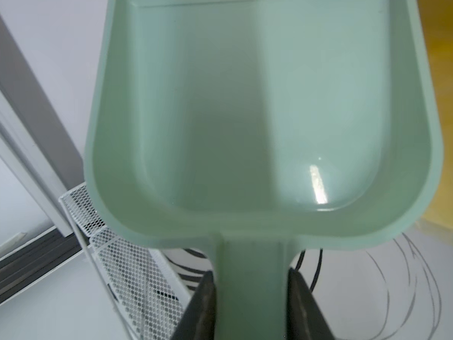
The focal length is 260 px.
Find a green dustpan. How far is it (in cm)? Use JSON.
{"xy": [265, 147], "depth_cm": 12.8}
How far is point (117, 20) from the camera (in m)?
0.129
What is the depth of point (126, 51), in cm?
13.4
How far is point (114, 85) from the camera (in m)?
0.123
